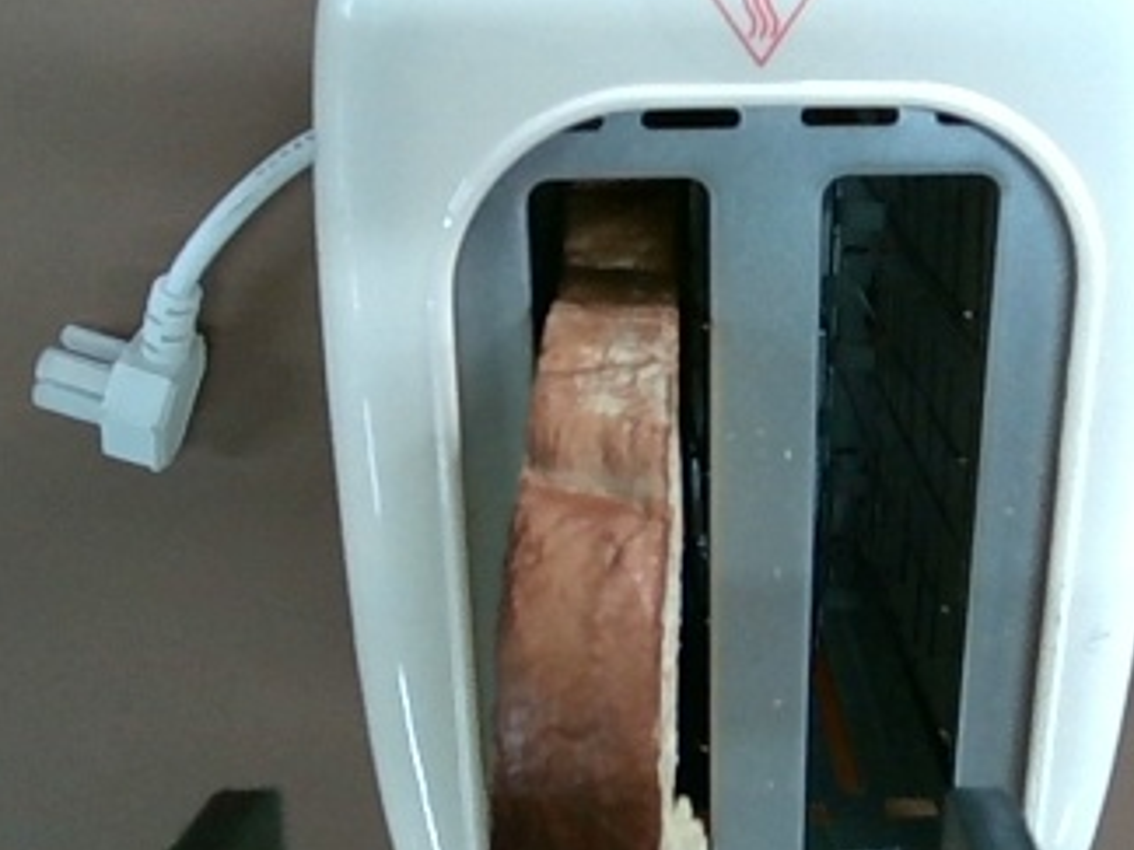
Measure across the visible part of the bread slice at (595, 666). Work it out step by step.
Real span ≈ 1.9 cm
Edge pixels: (498, 666), (673, 666)
Apparent span = 673 − 498 = 175 px
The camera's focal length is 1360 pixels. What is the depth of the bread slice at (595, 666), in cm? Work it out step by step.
Distance = focal length × real span ÷ apparent span = 1360 × 1.9 ÷ 175 = 14.8 cm
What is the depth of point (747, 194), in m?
0.191
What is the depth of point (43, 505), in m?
0.370
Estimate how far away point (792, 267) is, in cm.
19.6
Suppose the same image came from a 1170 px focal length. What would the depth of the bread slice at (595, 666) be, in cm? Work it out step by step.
Distance = focal length × real span ÷ apparent span = 1170 × 1.9 ÷ 175 = 12.7 cm
